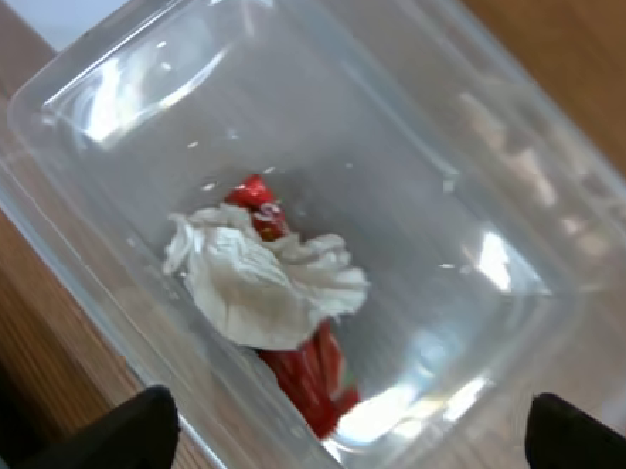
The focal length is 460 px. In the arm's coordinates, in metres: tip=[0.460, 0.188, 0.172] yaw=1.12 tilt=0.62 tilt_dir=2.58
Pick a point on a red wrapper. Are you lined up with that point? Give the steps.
Red wrapper: pixel (310, 383)
Where the gripper would land, going straight down: (329, 358)
Error right in the image ≈ -0.010 m
Error up in the image ≈ -0.012 m
Image right, in the arm's axes = (cos(yaw), sin(yaw)) = (cos(1.12), sin(1.12)) = (0.436, 0.900)
Image up, in the arm's axes = (-sin(yaw), cos(yaw)) = (-0.900, 0.436)
Move = error right × image right + error up × image up = -0.010 × (0.436, 0.900) + (-0.012) × (-0.900, 0.436) = (0.006, -0.014) m
Goal = tip + move = (0.460, 0.188) + (0.006, -0.014) = (0.466, 0.174) m
Distance to move = √(0.006² + (-0.014)²) = 0.015 m
Lined up (within 0.02 m)? 0.015 < 0.02, so yes
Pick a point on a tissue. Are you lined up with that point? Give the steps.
Tissue: pixel (259, 282)
Where the gripper would land, going straight down: (329, 358)
Error right in the image ≈ -0.035 m
Error up in the image ≈ 0.036 m
Image right, in the arm's axes = (cos(yaw), sin(yaw)) = (cos(1.12), sin(1.12)) = (0.436, 0.900)
Image up, in the arm's axes = (-sin(yaw), cos(yaw)) = (-0.900, 0.436)
Move = error right × image right + error up × image up = -0.035 × (0.436, 0.900) + 0.036 × (-0.900, 0.436) = (-0.048, -0.016) m
Goal = tip + move = (0.460, 0.188) + (-0.048, -0.016) = (0.412, 0.172) m
Distance to move = √((-0.048)² + (-0.016)²) = 0.051 m
Lined up (within 0.02 m)? 0.051 ≥ 0.02, so no
